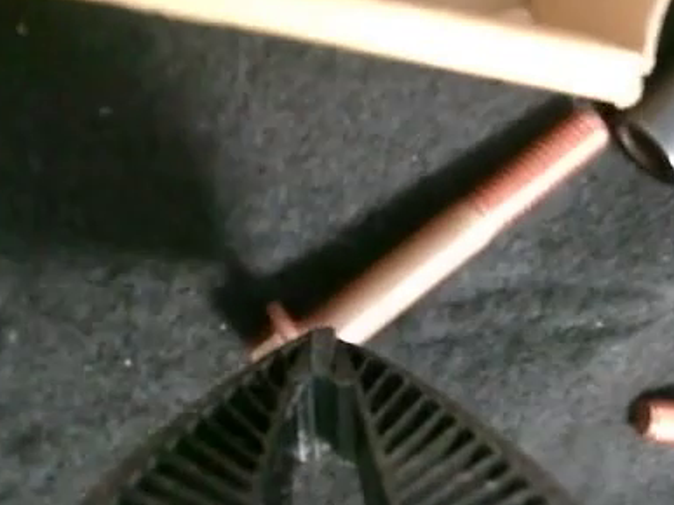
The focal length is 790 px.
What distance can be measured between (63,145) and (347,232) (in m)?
0.045

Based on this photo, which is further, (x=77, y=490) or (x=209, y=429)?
(x=77, y=490)

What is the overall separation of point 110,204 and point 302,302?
0.111ft

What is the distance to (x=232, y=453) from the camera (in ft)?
0.337

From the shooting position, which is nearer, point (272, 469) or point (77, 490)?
point (272, 469)

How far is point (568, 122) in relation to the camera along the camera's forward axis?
128 millimetres

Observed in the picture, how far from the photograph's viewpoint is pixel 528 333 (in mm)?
141

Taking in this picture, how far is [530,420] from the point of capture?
0.480 ft

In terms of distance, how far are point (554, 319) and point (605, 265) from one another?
0.013 metres

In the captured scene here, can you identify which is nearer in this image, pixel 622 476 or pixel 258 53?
pixel 258 53

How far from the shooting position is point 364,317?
13.0 centimetres

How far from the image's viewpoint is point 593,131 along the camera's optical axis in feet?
0.417

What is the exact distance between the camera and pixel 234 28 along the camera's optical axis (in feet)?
0.389

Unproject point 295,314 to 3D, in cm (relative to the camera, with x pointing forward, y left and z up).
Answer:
(13.3, 0.7, -1.0)

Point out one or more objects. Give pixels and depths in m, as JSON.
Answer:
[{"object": "black cloth", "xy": [74, 190], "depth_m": 0.125}, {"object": "copper bolt", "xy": [446, 234], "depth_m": 0.128}]

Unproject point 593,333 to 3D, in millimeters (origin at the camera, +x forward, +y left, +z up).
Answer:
(143, -47, -15)

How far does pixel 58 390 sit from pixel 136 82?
50 millimetres

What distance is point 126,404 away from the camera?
131 millimetres
